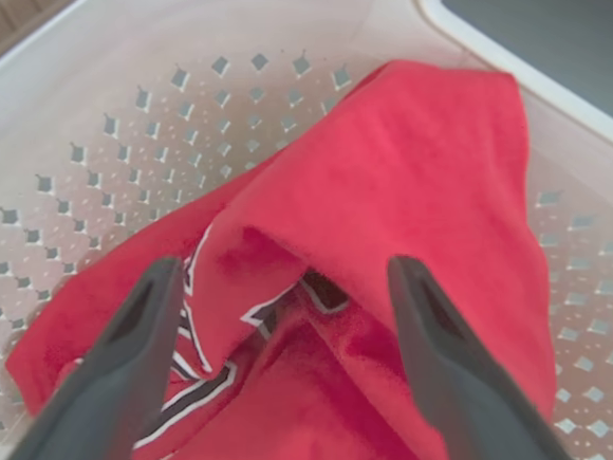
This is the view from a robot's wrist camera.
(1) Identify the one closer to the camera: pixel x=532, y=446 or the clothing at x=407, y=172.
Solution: Pixel x=532, y=446, it seems.
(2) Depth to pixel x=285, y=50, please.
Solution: Estimated at 6 in.
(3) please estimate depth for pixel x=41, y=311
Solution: The camera is 7 in from pixel x=41, y=311.
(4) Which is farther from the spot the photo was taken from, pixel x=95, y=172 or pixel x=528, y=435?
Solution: The more distant is pixel x=95, y=172.
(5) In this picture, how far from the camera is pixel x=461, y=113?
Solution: 5 in from the camera.
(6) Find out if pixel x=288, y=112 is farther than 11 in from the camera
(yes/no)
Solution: no
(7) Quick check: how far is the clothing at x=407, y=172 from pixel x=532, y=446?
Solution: 3 in
